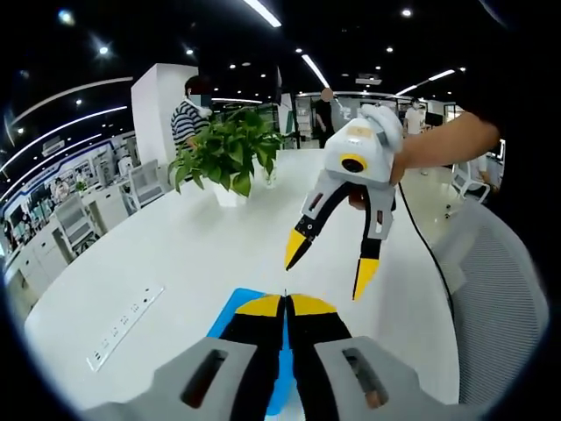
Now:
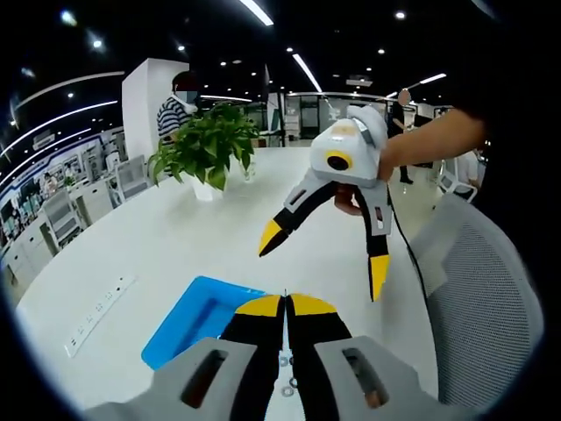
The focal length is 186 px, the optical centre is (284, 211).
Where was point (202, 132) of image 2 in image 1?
[224, 137]
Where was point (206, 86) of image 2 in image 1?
[216, 89]
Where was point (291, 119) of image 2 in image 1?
[302, 120]
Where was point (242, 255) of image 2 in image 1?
[274, 262]
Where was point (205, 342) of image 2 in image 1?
on the gripper
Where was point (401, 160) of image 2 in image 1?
moved
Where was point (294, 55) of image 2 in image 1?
[303, 56]
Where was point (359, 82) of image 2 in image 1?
[369, 81]
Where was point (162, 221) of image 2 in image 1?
[185, 228]
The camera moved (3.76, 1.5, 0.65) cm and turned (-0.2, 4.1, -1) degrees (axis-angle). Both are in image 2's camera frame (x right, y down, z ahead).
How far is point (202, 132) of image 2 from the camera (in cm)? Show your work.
Match in image 1: (224, 137)
Lens distortion: too large to triangulate
Depth ≈ 50.4 cm
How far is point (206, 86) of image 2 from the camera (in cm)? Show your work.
Match in image 1: (216, 89)
Lens distortion: too large to triangulate
Depth ≈ 389.1 cm
